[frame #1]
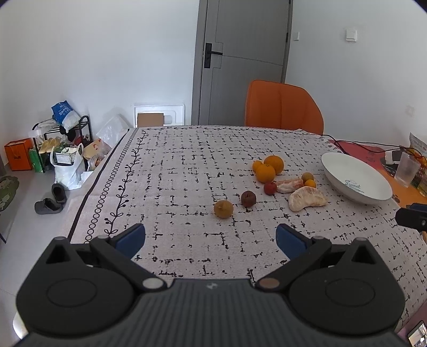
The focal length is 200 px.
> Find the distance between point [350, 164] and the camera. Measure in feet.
1.4 ft
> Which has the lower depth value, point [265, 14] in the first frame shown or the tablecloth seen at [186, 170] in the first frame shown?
the tablecloth seen at [186, 170] in the first frame shown
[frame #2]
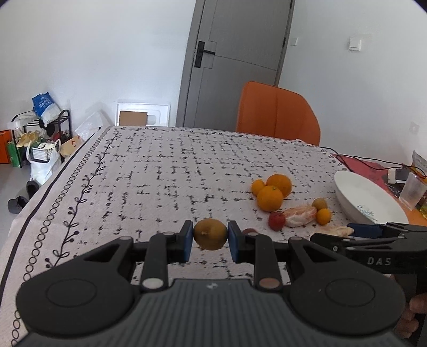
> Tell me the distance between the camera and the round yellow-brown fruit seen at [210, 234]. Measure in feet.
0.4 ft
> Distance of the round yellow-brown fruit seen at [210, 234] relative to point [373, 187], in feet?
1.5 ft
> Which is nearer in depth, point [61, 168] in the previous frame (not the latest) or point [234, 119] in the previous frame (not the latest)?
point [61, 168] in the previous frame (not the latest)
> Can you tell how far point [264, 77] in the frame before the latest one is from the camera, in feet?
5.5 ft
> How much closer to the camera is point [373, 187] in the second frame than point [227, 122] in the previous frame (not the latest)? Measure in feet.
5.0 ft
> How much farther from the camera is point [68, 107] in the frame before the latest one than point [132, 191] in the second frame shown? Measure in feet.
3.8 ft
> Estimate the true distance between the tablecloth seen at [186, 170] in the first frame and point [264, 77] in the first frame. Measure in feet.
5.6 ft
